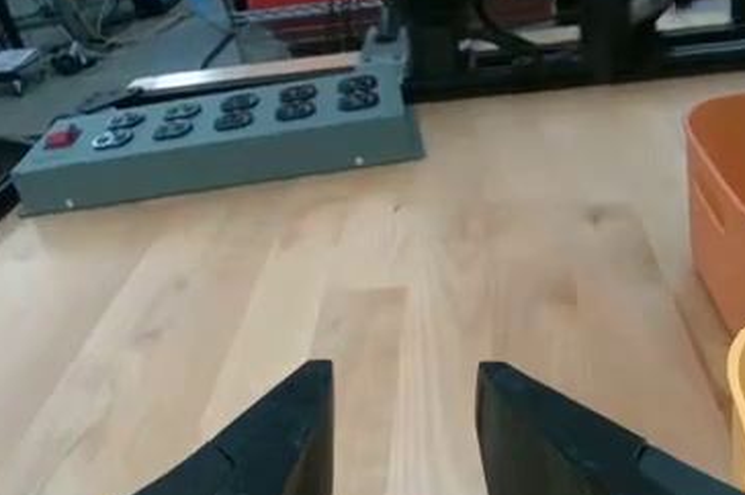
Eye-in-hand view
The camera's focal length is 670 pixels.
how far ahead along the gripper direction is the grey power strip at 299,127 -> The grey power strip at 299,127 is 436 mm ahead.
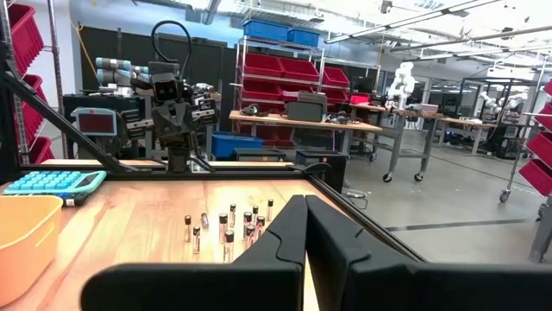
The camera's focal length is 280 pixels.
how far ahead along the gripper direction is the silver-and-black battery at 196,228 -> The silver-and-black battery at 196,228 is 246 mm ahead.
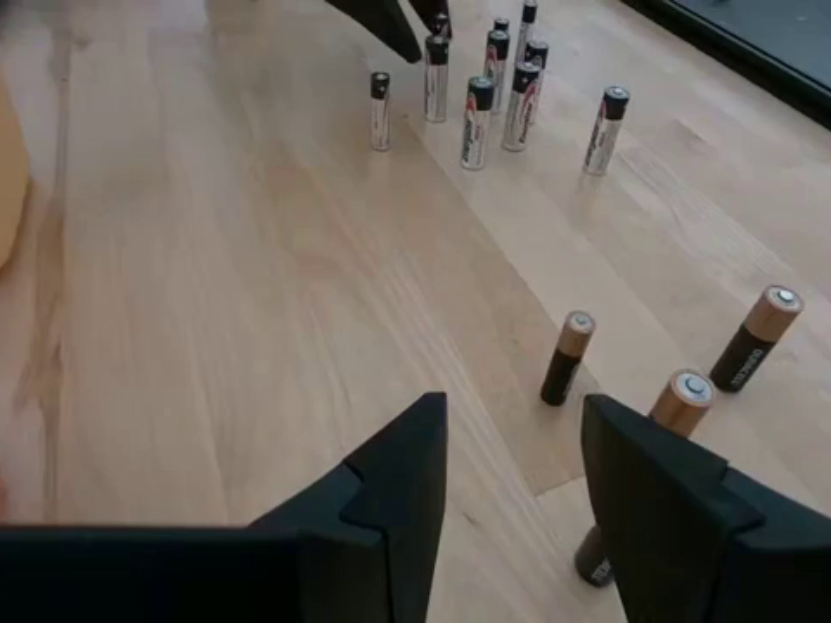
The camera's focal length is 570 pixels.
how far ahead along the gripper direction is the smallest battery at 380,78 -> The smallest battery at 380,78 is 218 mm ahead.
